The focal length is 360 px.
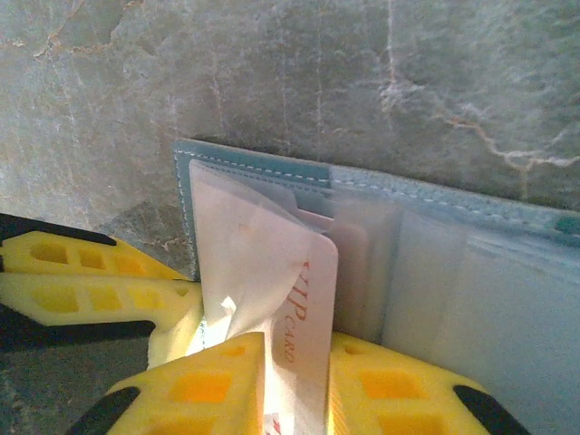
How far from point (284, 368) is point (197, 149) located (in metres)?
0.07

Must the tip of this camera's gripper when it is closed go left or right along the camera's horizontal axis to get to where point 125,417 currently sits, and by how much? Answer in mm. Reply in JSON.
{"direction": "left", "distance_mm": 27}

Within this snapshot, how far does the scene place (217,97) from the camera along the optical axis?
0.10 m

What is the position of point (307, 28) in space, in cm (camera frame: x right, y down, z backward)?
(0.3, -4.0, -7.5)

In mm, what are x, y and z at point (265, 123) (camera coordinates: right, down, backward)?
(-7, -23, -91)

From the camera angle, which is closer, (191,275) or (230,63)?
(230,63)

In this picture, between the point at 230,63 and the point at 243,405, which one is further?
the point at 230,63

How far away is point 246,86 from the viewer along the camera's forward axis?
0.09 m

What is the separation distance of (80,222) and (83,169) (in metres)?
0.04

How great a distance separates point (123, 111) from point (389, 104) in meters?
0.10

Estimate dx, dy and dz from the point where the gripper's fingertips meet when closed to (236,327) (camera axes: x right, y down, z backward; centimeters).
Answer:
(-1.7, -0.2, -1.0)

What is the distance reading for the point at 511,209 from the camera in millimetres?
62

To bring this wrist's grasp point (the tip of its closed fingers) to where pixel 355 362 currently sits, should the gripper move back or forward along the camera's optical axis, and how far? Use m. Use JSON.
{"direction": "back", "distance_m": 0.020}

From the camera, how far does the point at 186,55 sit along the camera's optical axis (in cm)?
10.1

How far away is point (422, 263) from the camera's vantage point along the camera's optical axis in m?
0.08

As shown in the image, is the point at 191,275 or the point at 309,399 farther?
the point at 191,275

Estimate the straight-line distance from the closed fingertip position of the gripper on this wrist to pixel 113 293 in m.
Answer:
0.05

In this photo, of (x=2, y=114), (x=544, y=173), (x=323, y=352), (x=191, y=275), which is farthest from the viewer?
(x=2, y=114)

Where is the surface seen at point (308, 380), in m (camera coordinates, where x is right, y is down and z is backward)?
(0.004, 0.040, -0.086)

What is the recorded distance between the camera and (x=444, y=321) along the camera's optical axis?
7.7 centimetres

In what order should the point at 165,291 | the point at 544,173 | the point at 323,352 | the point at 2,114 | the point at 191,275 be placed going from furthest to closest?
the point at 2,114
the point at 191,275
the point at 165,291
the point at 323,352
the point at 544,173

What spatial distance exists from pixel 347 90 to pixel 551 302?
0.182 ft

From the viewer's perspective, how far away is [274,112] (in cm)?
8.8

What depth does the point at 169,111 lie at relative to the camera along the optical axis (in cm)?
11.4

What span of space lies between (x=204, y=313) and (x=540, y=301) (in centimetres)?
9.7

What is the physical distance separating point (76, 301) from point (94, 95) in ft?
0.29

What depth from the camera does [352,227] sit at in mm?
82
